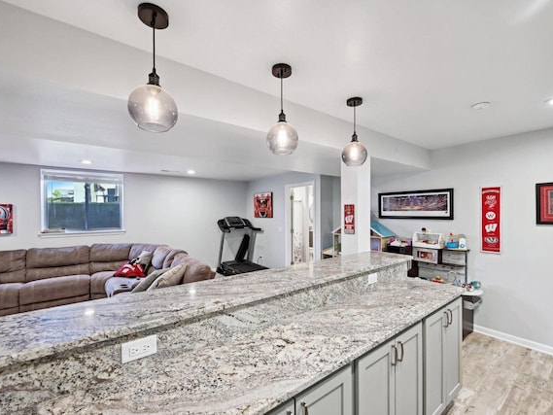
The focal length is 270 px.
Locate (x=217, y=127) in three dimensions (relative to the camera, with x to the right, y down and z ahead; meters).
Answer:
(-0.43, -0.58, 1.95)

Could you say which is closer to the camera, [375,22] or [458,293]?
[375,22]

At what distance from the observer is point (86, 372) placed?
0.98 meters

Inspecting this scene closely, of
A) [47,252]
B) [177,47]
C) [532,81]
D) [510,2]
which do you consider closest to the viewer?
[510,2]

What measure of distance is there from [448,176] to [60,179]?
6.54 m

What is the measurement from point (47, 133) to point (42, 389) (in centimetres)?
203

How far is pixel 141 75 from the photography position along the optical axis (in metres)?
1.56

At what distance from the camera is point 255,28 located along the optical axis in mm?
1369

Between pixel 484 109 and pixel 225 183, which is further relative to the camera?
pixel 225 183

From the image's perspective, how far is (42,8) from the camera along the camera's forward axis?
1.25m

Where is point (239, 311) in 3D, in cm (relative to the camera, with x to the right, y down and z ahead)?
(-19, 53, 137)

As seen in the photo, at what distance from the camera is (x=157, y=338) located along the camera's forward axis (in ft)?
3.70

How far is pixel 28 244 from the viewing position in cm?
465

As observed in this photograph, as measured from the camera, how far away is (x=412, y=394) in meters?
1.63

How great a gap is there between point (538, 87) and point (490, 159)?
1598 millimetres

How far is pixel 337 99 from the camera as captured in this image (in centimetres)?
215

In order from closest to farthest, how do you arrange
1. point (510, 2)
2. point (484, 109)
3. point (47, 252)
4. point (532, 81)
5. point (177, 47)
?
point (510, 2), point (177, 47), point (532, 81), point (484, 109), point (47, 252)

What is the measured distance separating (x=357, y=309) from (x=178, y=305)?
1.12 metres

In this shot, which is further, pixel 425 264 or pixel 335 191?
pixel 335 191

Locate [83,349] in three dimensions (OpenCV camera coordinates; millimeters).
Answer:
(-697, 513, 977)

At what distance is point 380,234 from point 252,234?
3.81 meters

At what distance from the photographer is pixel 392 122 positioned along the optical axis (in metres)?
2.69

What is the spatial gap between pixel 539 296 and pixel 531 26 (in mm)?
3052
